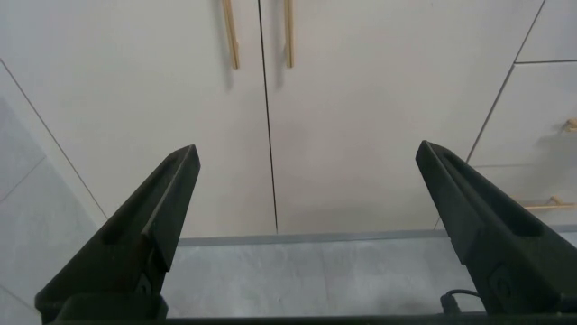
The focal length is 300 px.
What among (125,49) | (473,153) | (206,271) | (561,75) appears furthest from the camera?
(206,271)

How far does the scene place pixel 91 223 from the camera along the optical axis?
0.652 metres

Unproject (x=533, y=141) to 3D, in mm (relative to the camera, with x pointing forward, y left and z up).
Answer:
(577, -489, 48)

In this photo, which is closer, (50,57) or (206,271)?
(50,57)

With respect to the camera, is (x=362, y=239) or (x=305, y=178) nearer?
(x=305, y=178)

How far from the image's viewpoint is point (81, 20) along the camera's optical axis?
39.5cm

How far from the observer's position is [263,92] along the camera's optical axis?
480 millimetres

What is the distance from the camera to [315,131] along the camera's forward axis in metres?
0.538

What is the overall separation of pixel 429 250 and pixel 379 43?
1.964 feet

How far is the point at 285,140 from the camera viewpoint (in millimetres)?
546

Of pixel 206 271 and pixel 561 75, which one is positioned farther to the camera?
pixel 206 271

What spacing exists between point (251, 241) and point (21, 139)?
0.536 metres

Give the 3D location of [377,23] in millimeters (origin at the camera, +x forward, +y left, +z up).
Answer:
(420, -129, 204)

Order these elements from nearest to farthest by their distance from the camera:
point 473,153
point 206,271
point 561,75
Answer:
point 561,75 → point 473,153 → point 206,271

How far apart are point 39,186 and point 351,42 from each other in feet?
1.933

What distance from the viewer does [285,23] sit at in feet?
1.308

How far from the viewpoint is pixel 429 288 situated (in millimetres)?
712

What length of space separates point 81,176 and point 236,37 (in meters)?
0.415

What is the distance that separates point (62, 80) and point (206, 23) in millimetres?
245

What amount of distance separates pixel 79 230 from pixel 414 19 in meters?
0.737

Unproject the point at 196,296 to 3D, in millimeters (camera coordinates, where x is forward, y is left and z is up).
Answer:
(713, 220, -319)

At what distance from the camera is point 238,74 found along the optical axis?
45.8cm

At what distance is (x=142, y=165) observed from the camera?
0.564 m
